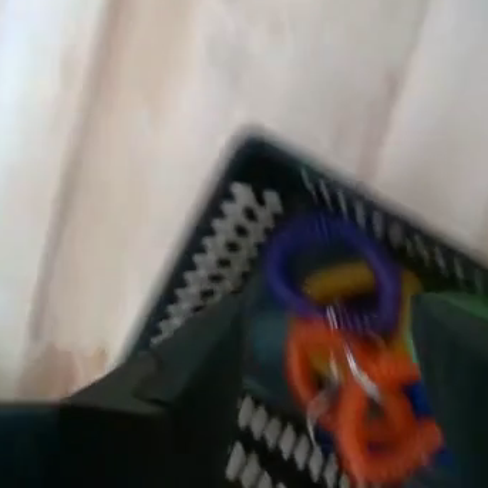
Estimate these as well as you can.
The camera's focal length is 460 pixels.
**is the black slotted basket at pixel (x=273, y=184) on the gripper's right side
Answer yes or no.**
No

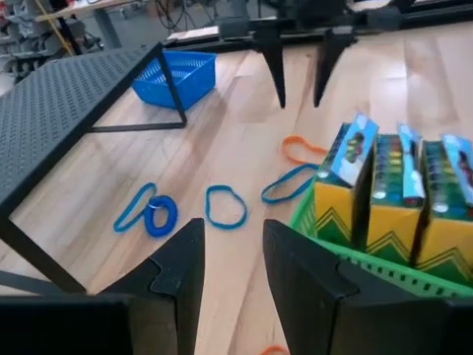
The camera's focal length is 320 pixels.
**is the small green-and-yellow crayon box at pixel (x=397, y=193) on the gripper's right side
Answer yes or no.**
Yes

